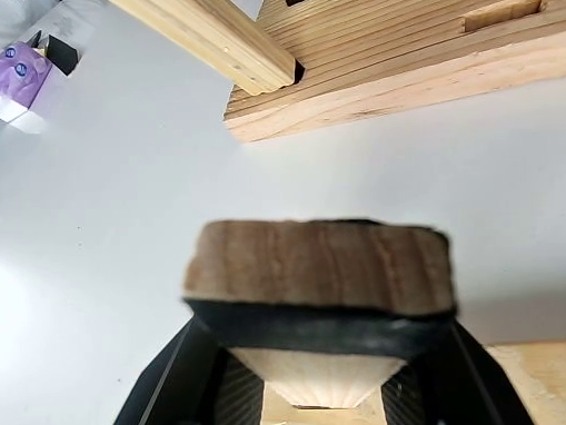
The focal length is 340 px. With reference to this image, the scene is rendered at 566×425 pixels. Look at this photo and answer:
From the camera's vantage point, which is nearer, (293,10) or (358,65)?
(358,65)

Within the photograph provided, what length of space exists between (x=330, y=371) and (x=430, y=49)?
0.617 ft

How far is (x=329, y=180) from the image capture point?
0.22 metres

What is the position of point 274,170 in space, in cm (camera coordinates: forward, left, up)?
(25.1, 0.6, 3.0)

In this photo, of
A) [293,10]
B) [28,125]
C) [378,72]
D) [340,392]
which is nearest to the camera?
[340,392]

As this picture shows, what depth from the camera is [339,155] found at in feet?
0.73

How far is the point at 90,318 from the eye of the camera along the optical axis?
290mm

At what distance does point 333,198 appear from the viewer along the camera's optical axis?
20.8cm

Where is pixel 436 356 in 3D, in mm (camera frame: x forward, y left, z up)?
(61, -30, -28)

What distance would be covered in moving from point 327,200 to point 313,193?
0.55 inches

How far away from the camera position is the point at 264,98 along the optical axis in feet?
0.83

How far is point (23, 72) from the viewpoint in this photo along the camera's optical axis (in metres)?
0.69

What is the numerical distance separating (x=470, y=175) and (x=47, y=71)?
81.3 cm

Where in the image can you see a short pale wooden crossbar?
(320, 267)

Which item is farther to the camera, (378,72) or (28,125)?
(28,125)

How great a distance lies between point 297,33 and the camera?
0.881 feet

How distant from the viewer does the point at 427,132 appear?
0.639 ft

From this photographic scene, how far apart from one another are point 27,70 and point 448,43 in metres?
0.78
